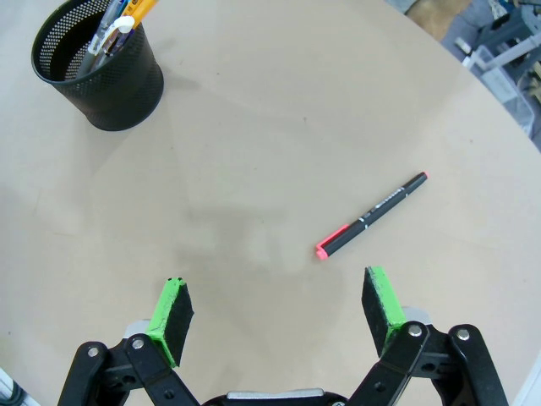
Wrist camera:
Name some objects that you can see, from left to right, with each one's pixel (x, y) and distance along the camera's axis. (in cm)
1. white pen: [121, 29]; 13.1 cm
2. black mesh pen holder: [122, 93]; 19.1 cm
3. black and red pen: [345, 233]; 24.5 cm
4. clear plastic bin: [495, 79]; 110.7 cm

